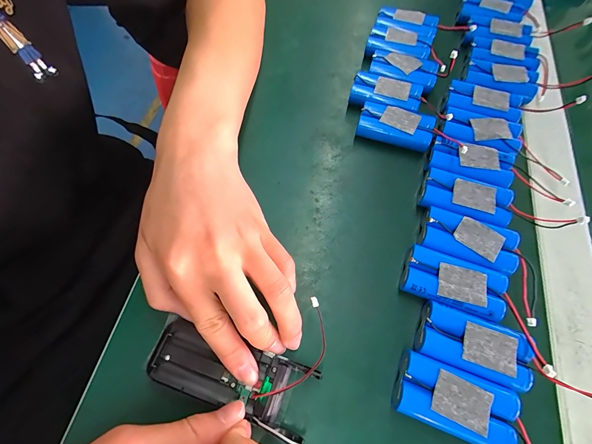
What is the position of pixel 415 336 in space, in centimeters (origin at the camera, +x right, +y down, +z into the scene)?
(8.1, 7.7, 19.3)

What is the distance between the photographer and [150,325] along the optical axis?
0.678 feet

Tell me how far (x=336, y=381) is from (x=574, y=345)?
164 mm

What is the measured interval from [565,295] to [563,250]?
3.3cm

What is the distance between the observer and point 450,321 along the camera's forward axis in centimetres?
18.6

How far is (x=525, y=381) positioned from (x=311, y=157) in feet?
0.716

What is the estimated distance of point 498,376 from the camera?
0.174 m

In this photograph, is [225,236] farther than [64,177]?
No

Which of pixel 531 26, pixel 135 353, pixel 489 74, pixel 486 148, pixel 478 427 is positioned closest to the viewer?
pixel 478 427

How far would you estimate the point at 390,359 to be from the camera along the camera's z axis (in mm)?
191

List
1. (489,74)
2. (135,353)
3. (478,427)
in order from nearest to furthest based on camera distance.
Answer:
(478,427) → (135,353) → (489,74)

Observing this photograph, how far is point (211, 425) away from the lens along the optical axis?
15.3 centimetres

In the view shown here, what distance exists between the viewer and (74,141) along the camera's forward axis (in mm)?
253

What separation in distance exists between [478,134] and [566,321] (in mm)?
155

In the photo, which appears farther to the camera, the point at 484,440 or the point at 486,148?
the point at 486,148

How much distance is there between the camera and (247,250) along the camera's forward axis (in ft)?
0.560

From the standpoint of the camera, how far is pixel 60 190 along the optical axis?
0.262 m

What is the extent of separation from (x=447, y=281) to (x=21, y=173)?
33.1 cm

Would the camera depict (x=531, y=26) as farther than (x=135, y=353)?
Yes

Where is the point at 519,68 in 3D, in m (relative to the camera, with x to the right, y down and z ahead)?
(0.213, -0.146, 0.273)

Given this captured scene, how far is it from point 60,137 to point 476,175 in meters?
0.346

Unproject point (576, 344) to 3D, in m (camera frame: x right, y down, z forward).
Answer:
(0.191, 0.083, 0.195)

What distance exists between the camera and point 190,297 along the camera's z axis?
16.5 centimetres
